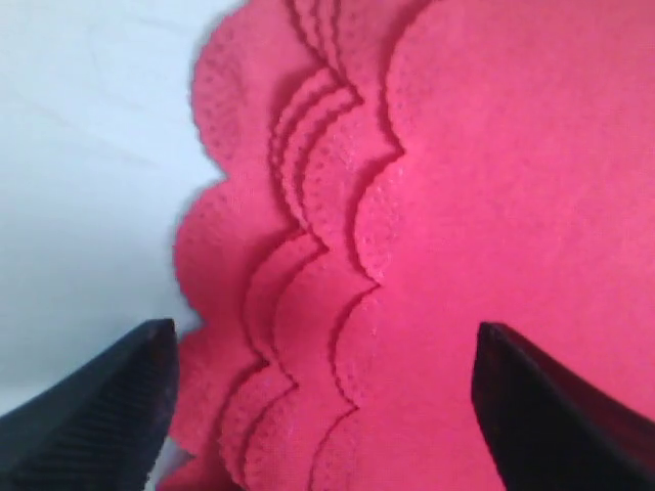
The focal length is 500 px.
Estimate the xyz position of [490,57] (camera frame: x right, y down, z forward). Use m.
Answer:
(0.040, -0.040, 0.123)

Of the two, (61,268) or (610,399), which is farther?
(61,268)

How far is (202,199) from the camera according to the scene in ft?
0.385

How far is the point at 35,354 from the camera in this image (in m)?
0.118

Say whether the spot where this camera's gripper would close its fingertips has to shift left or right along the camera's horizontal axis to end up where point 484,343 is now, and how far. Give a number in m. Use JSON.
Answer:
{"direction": "right", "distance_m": 0.034}

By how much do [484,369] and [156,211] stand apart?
0.270ft

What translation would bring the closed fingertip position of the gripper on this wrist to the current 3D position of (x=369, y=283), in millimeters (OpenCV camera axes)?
(10, -16, 14)

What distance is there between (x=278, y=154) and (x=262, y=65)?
0.020m

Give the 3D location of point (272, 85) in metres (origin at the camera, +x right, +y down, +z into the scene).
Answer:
(-0.012, -0.031, 0.113)

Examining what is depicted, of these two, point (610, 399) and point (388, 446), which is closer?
point (610, 399)

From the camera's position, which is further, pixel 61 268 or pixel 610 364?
pixel 610 364

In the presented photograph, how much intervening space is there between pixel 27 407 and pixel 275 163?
2.67 inches

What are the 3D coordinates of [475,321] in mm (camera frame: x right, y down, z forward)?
(43, 29, 146)

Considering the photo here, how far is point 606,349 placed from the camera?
16.4 centimetres

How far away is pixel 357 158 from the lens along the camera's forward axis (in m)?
0.122

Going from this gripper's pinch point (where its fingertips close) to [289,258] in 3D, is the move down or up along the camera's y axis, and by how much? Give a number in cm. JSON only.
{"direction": "up", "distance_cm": 2.3}

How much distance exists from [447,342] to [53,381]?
10.3cm

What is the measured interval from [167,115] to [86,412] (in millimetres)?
61

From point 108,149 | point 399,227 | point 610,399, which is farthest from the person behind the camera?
point 399,227

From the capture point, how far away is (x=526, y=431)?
9.4 cm

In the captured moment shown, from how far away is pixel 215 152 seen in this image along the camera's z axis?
0.114 m

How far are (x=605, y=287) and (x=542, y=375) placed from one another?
8.1 centimetres

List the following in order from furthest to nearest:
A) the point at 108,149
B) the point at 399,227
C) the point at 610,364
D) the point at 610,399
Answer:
the point at 610,364, the point at 399,227, the point at 108,149, the point at 610,399

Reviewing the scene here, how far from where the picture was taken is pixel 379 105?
120 millimetres

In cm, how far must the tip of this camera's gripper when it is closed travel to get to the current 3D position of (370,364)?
2.4

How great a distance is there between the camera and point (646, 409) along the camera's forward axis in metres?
0.177

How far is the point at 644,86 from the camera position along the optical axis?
0.452ft
